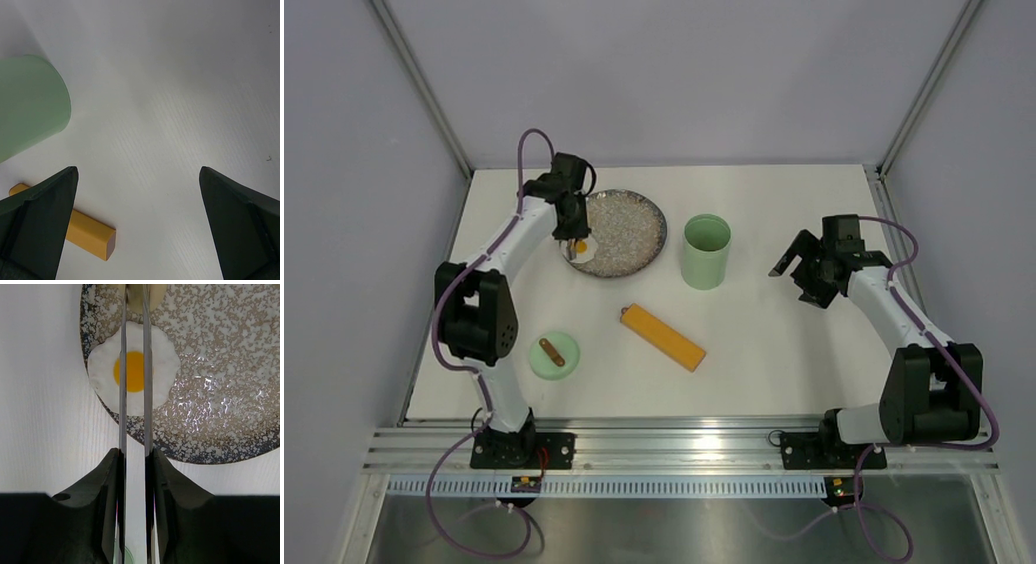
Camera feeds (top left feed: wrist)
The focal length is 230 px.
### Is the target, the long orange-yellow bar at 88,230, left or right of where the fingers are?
left

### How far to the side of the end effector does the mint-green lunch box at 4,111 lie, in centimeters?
left by 12.3 centimeters

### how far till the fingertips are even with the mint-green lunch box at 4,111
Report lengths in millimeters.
roughly 75 millimeters

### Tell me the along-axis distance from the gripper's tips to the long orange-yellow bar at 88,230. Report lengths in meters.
roughly 0.038 meters

